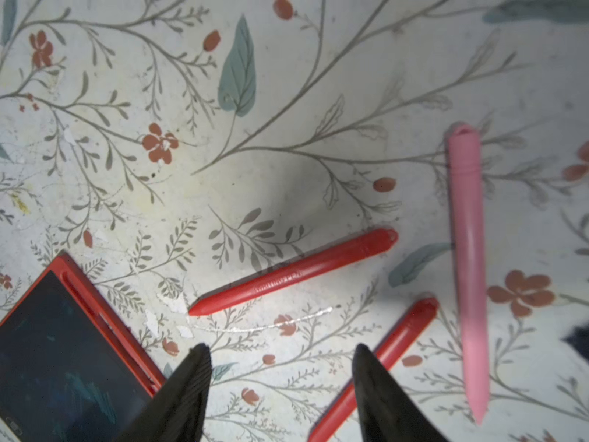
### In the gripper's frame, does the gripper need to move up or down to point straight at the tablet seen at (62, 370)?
In the gripper frame, the vertical direction toward the tablet seen at (62, 370) is down.

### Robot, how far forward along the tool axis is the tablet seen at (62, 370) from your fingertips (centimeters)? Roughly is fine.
Along where the gripper points, the separation between its tips and the tablet seen at (62, 370) is 6 centimeters.

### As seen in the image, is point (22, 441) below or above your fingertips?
In the image, point (22, 441) is below the fingertips.

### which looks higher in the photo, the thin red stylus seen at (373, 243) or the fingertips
The thin red stylus seen at (373, 243) is higher in the photo.

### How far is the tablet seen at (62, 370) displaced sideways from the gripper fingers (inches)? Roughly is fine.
Measured left/right from the fingertips, the tablet seen at (62, 370) sits 7 inches to the left.

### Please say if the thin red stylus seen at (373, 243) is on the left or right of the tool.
The side of the gripper that the thin red stylus seen at (373, 243) is on is the right.

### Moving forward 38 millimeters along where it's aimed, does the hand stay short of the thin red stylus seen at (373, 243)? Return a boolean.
false

